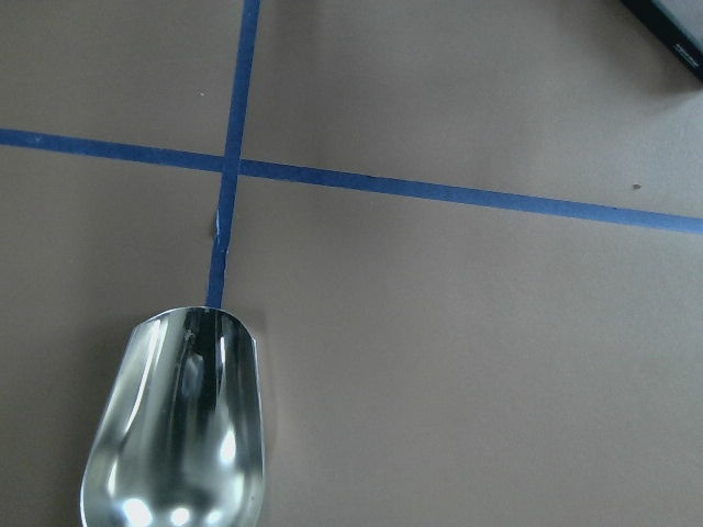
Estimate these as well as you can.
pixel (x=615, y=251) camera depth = 329 mm
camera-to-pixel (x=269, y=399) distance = 319 mm
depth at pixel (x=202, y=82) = 316 mm
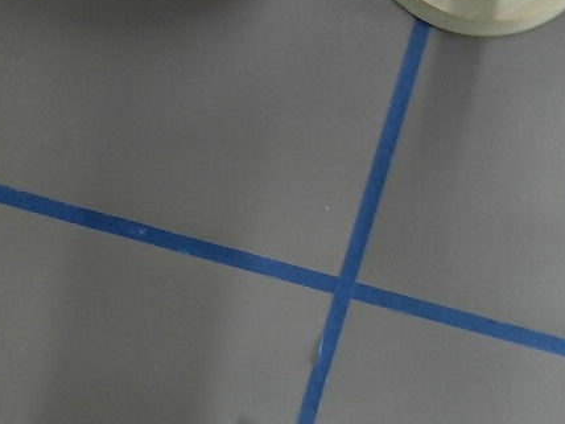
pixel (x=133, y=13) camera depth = 349 mm
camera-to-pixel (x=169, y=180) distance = 347 mm
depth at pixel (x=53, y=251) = 348 mm
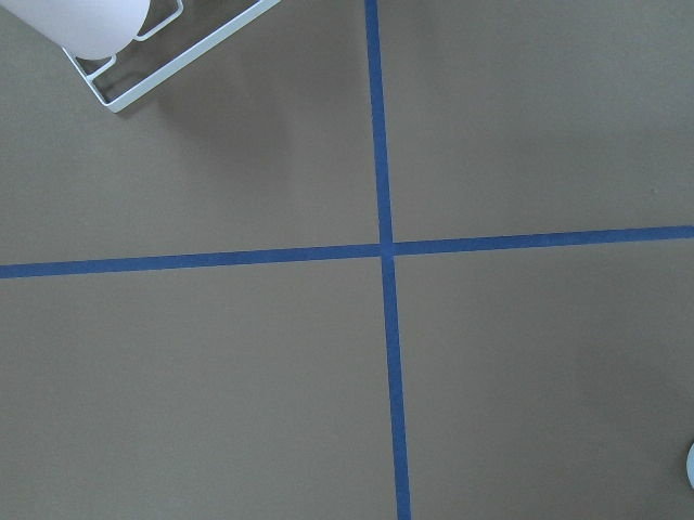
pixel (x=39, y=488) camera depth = 373 mm
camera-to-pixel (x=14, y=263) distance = 384 mm
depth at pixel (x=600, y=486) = 368 mm
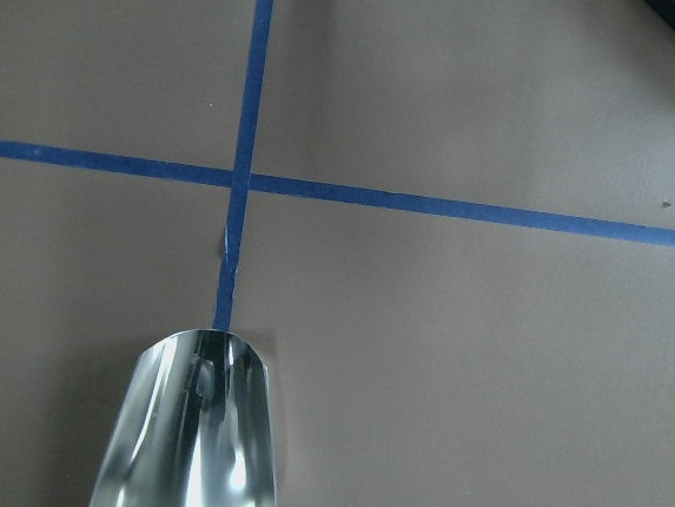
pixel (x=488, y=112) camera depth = 327 mm
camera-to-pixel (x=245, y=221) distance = 323 mm
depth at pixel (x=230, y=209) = 323 mm
